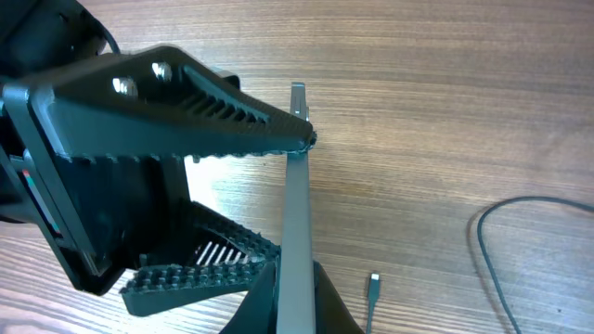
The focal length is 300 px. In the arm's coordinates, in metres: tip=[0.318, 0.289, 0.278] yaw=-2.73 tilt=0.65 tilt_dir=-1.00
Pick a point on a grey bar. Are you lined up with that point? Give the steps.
Grey bar: at (295, 320)
Spot straight below the gripper: (293, 276)
Error right in the picture ≈ 0.004 m
Error up in the picture ≈ -0.005 m
Picture right, in the arm's axes = (cos(yaw), sin(yaw)) = (cos(-2.73), sin(-2.73)) = (-0.916, -0.400)
Picture up, in the arm's axes = (-sin(yaw), cos(yaw)) = (0.400, -0.916)
Move = error right * picture right + error up * picture up = 0.004 * (-0.916, -0.400) + (-0.005) * (0.400, -0.916) = (-0.006, 0.003) m
New position = tip + move = (0.318, 0.289) + (-0.006, 0.003) = (0.312, 0.292) m
Length of the move = sqrt((-0.006)^2 + 0.003^2) = 0.007 m
Lined up (within 0.02 m)? 0.007 < 0.02, so yes
